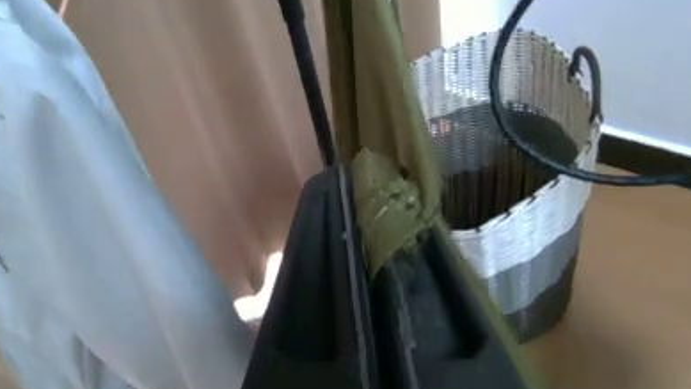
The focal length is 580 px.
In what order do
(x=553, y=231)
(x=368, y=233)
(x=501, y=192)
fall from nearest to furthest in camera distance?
(x=368, y=233) < (x=553, y=231) < (x=501, y=192)

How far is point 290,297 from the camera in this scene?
0.091 metres

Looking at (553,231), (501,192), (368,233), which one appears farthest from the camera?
(501,192)

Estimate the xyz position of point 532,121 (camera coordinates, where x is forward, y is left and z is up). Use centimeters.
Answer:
(118.5, -36.9, 14.4)

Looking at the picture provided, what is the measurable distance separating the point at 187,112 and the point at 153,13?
17.7cm

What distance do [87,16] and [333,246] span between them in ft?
2.697

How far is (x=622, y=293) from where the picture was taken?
46.63 inches

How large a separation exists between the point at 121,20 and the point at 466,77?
0.671 meters

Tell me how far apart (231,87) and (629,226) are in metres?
0.901

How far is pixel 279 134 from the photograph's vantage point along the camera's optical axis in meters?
1.166

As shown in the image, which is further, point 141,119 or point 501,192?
point 501,192

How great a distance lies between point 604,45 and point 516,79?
28.2 centimetres

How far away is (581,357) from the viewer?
1.100m

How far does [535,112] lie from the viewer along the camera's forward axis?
1165 millimetres

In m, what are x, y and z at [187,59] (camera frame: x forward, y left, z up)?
(0.946, 0.260, 0.221)

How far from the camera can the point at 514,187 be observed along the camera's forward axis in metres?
1.257

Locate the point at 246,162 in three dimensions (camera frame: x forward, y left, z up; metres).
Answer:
(1.124, 0.194, 0.061)

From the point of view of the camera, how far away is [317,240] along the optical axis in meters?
0.102

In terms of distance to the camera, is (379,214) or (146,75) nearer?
(379,214)

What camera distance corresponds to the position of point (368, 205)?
0.350 feet

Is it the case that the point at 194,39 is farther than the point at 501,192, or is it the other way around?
the point at 501,192

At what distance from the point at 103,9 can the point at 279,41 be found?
350 mm

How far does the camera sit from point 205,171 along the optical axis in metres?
1.053
